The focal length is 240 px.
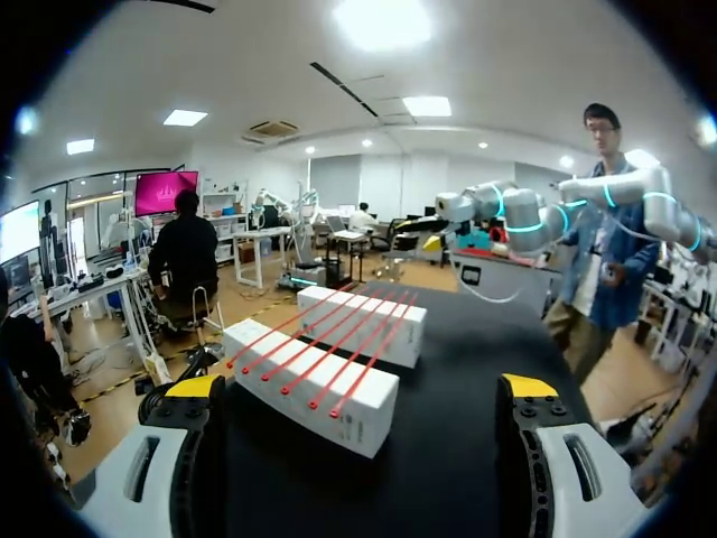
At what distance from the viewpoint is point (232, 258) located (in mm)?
4428

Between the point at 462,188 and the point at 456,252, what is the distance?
11.702ft

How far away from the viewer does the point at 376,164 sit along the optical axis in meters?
5.31

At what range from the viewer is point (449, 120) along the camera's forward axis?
9.621 ft

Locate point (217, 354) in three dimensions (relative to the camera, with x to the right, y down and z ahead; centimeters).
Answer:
(-116.1, 61.6, 156.0)

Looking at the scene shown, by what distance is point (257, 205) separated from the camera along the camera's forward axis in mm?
2689

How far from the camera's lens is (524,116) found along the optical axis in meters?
2.09

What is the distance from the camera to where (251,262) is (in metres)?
4.46

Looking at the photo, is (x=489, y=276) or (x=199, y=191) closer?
(x=489, y=276)

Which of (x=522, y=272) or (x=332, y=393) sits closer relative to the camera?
(x=332, y=393)

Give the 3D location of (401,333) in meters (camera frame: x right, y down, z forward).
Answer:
(0.071, 0.106, 0.436)

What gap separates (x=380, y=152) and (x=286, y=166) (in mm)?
2413

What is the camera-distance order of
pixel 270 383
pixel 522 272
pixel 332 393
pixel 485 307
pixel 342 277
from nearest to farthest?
pixel 332 393 → pixel 270 383 → pixel 485 307 → pixel 522 272 → pixel 342 277

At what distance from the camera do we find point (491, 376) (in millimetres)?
406

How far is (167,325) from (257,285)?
1.53 meters

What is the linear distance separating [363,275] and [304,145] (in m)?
3.17

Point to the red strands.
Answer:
(350, 361)

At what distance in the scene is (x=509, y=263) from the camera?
160.1 cm
